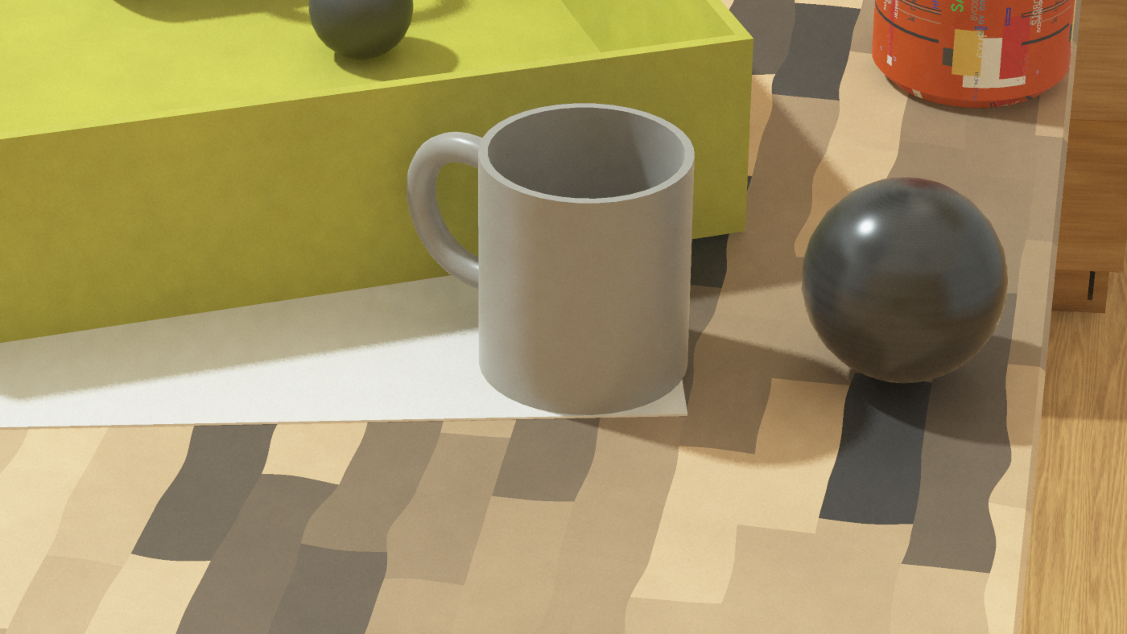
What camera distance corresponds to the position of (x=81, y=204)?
1115 mm

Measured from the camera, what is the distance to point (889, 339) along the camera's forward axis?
42.54 inches

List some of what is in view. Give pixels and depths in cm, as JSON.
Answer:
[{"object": "mug", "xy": [572, 261], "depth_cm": 106.7}]

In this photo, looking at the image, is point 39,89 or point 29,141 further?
point 39,89

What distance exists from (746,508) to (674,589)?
5.0 centimetres

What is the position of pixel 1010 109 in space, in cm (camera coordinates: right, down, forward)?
(16.9, -7.9, 128.9)

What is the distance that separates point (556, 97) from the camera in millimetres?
1151

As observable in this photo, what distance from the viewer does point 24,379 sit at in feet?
3.644

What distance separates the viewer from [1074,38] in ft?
4.411

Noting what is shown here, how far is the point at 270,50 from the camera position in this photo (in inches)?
51.87

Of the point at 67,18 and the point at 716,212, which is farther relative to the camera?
the point at 67,18

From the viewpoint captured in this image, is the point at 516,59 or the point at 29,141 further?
the point at 516,59

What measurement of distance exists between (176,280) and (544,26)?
25.5 cm

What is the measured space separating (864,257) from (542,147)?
11.5 cm

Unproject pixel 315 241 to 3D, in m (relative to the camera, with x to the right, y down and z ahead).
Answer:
(-0.084, -0.025, 1.149)

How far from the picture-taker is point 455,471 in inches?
42.02

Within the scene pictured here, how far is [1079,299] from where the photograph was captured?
2.637m

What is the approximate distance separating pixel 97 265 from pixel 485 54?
0.241 metres
